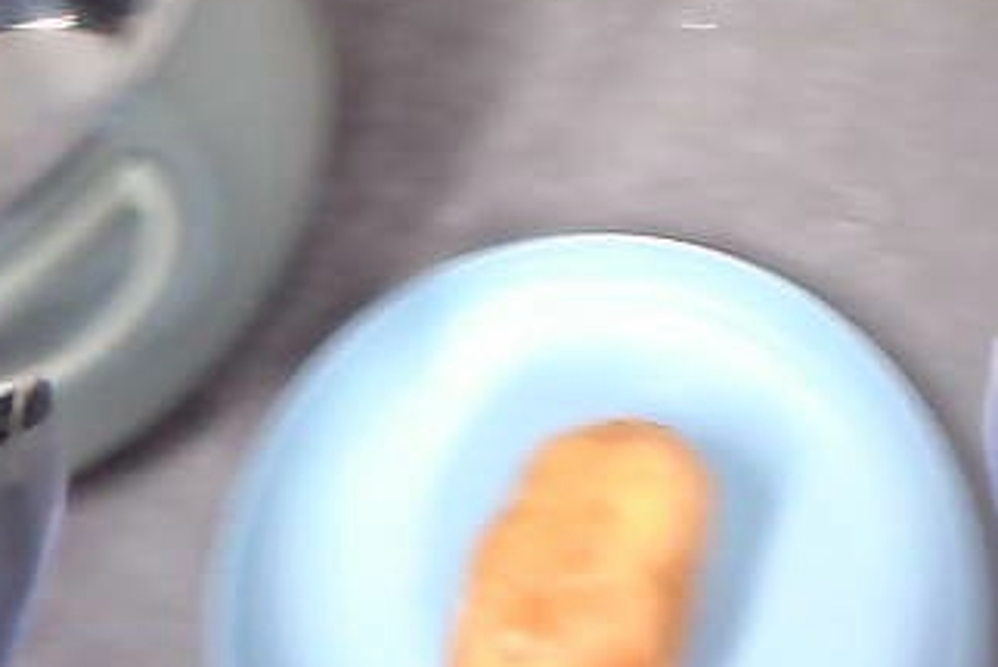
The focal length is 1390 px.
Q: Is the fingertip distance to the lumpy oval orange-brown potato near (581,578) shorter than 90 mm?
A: No
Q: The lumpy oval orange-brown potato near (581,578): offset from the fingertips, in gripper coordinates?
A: Right 12 mm, then down 145 mm, then forward 160 mm
